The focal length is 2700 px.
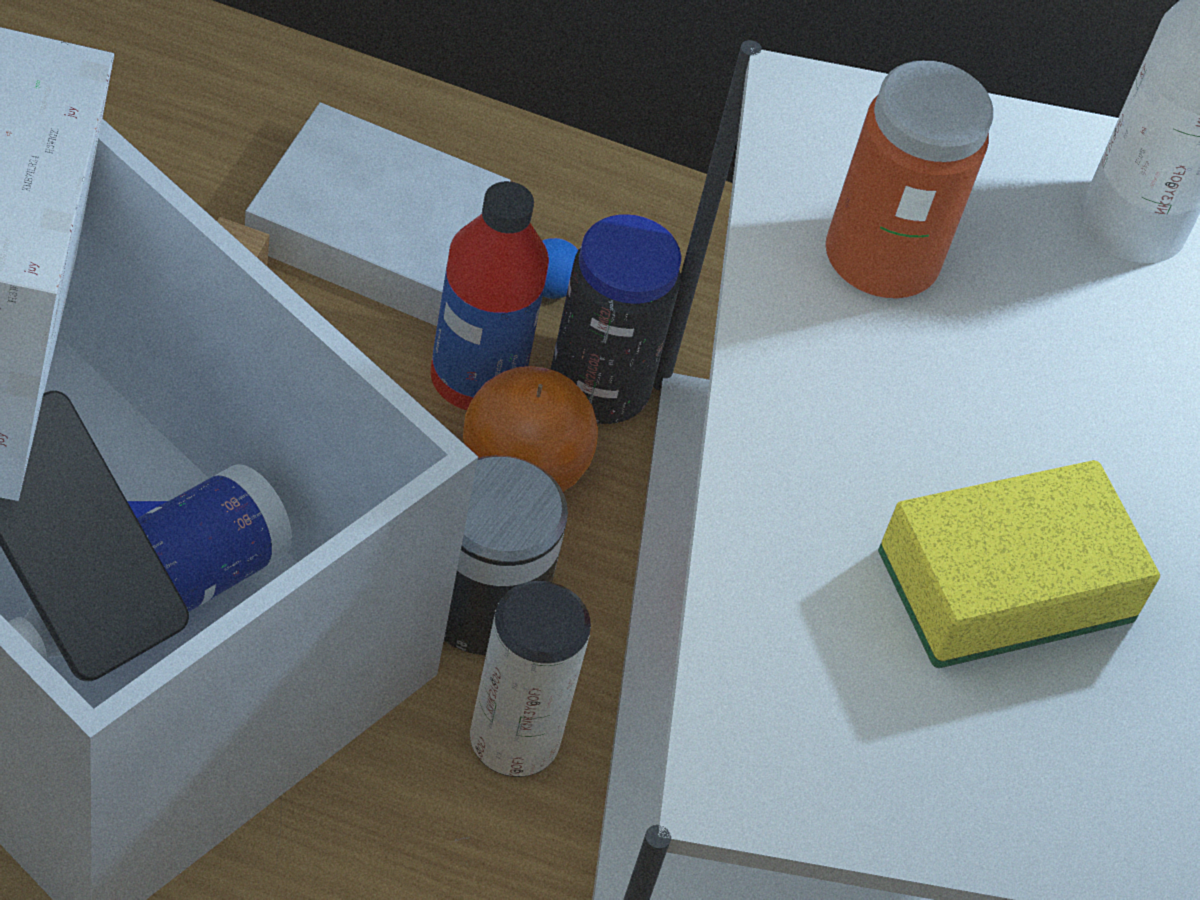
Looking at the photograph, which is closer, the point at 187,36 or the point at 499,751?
the point at 499,751

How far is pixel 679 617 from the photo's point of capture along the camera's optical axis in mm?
1632

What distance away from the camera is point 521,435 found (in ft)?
5.33

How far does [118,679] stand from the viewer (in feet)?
5.12

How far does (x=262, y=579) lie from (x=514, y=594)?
20.7cm

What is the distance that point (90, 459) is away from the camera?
1477 mm

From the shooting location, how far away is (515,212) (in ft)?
5.24

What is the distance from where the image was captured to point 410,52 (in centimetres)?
209.6

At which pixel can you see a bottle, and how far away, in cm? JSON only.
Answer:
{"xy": [489, 295], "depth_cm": 162.5}

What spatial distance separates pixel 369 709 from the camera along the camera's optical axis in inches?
61.08

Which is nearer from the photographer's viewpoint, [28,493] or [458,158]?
[28,493]

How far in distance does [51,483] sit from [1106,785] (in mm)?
590

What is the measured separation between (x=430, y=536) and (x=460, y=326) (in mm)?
244

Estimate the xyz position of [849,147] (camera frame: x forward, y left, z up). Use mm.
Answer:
(1473, -136, 165)

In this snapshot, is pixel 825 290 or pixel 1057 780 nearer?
pixel 1057 780

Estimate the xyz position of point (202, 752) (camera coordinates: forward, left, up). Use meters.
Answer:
(1.407, 0.207, -0.158)

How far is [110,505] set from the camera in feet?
4.85

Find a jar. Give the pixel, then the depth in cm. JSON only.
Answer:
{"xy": [618, 313], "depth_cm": 163.1}

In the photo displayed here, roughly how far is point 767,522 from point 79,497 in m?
0.40
